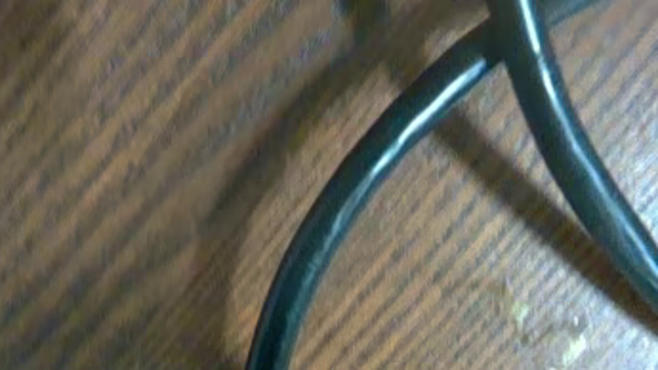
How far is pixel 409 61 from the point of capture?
0.093m

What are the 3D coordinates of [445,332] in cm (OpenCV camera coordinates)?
(1.8, 2.3, 9.6)

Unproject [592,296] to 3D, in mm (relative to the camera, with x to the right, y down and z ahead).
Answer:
(39, 17, 95)

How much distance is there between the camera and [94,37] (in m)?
0.094

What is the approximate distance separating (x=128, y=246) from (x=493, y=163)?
0.188ft

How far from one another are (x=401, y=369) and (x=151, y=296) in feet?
0.134

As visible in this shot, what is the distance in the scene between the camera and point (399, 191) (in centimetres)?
9.5

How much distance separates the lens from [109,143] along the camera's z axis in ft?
0.310

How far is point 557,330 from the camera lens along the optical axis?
3.77 inches

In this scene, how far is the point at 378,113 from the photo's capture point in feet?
0.308

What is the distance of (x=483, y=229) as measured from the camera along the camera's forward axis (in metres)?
0.095

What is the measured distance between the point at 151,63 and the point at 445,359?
64mm

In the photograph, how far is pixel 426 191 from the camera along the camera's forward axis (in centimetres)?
9.5

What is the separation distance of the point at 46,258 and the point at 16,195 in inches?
0.44

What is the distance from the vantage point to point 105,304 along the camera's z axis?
0.315ft

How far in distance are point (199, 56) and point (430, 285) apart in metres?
0.049

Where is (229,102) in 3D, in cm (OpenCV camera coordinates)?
(-1.5, -1.3, 9.4)

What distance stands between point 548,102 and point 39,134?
0.246 ft
